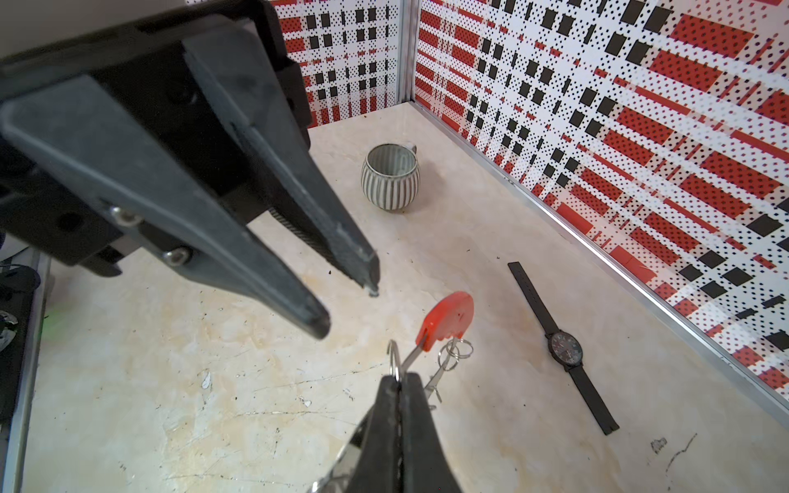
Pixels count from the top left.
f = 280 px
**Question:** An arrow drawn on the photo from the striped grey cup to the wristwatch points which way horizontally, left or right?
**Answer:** Right.

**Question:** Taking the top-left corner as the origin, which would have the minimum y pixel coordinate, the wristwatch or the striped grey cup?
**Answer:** The striped grey cup.

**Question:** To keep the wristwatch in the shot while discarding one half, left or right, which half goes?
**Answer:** Left.

